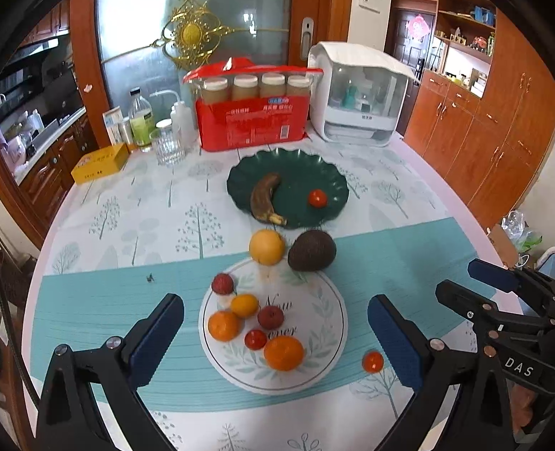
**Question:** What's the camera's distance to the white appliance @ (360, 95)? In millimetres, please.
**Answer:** 502 mm

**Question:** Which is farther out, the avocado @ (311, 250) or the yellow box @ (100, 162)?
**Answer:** The yellow box

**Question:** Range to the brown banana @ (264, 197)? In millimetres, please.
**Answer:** 364 mm

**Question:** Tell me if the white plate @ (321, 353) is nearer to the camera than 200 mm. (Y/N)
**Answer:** N

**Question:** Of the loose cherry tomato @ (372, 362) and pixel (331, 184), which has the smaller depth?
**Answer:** The loose cherry tomato @ (372, 362)

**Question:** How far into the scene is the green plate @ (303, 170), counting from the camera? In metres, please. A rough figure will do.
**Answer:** 0.48 m

